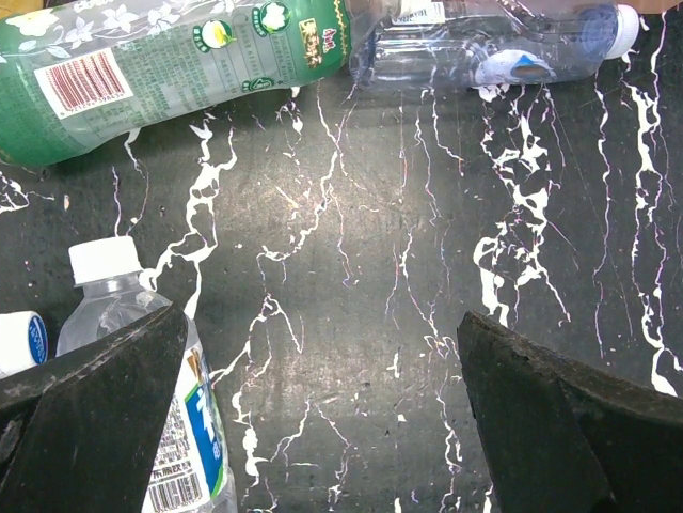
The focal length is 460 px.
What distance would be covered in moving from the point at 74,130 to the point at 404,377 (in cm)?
23.3

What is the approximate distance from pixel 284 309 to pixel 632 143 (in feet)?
0.93

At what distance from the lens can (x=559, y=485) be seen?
3.27 inches

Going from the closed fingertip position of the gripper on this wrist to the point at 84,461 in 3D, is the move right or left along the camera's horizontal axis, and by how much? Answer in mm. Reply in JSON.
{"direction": "left", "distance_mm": 43}

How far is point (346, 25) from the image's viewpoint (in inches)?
8.04

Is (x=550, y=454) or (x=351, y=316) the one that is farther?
(x=351, y=316)

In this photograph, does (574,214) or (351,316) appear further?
(574,214)

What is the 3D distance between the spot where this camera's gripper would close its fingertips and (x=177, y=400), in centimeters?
9.9

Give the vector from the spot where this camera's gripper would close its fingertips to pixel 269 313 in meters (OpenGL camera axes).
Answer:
(-0.037, -0.014, -0.130)

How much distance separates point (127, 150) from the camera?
25.8 centimetres

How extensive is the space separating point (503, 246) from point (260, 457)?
0.687 ft

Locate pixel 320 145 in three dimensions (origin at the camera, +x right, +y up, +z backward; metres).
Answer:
(-0.013, 0.068, -0.287)

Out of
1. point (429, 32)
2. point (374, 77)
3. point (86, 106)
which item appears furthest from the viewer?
point (374, 77)

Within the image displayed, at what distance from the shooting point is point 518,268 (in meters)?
0.32

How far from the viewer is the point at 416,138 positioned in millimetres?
303

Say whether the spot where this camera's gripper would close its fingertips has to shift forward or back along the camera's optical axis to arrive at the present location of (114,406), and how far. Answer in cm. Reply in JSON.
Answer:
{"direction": "back", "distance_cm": 5.0}

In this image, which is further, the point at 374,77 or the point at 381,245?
the point at 381,245

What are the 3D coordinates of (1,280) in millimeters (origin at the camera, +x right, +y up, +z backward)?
(-185, -13, -242)

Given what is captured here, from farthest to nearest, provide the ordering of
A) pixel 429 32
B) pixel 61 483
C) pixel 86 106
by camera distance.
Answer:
pixel 429 32
pixel 86 106
pixel 61 483

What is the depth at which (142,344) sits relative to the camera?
4.50 inches

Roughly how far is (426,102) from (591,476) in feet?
0.88

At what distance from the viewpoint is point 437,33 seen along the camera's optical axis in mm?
251

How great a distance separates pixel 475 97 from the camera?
31.4 centimetres

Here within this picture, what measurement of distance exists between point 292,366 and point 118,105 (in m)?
0.17

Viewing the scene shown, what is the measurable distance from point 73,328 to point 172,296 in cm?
6.5

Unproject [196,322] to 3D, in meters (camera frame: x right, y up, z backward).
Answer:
(-0.085, -0.039, -0.268)

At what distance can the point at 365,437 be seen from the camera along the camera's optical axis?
294 mm
